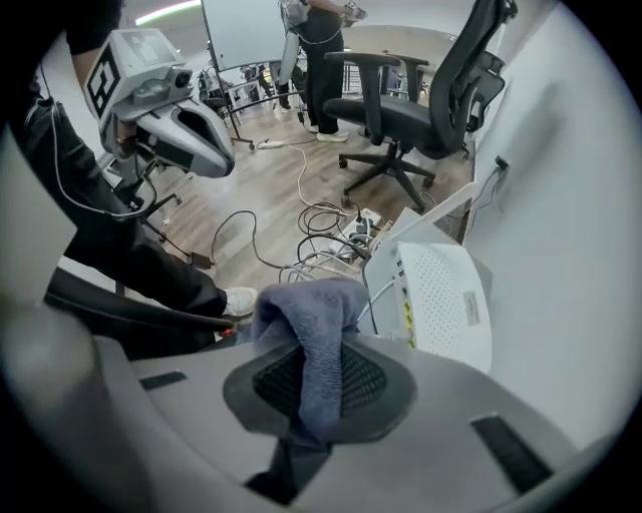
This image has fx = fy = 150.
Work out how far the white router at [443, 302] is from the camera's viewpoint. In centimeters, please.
Approximately 13.9 centimetres.

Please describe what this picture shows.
A wide-angle view from a gripper shows a grey-blue cloth at its jaws, with a white router, tangled cables, an office chair and people standing on a wooden floor in the background.

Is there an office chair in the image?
Yes, there is.

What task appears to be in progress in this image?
The gripper appears to be picking up or moving a cloth.

